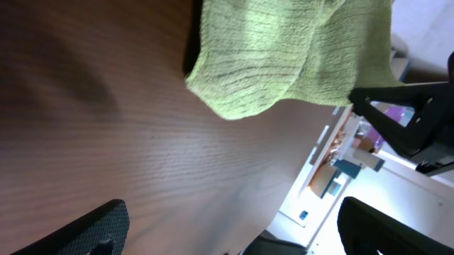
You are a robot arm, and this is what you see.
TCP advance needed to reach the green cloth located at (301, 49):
16.1 centimetres
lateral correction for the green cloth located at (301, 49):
right
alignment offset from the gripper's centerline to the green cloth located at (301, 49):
right 7.1 centimetres and up 4.3 centimetres
